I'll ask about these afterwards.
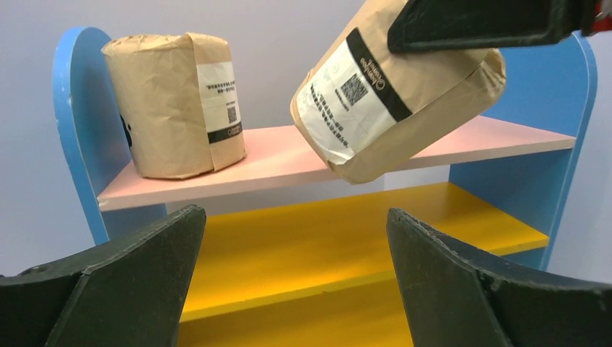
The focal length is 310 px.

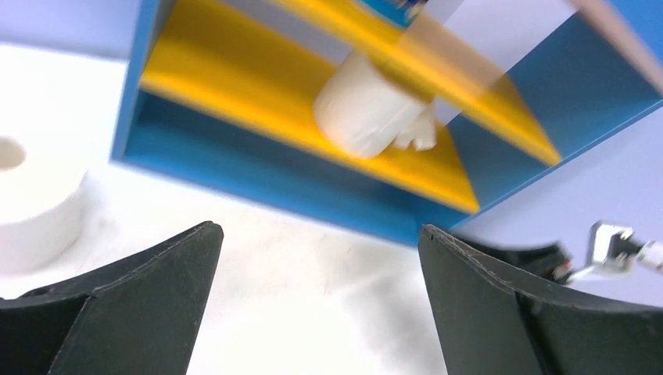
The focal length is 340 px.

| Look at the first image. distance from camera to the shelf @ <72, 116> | 232 mm |
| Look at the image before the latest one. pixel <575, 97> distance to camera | 340 mm |
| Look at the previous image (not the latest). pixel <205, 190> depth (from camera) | 271 mm |
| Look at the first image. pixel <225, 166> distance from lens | 301 mm |
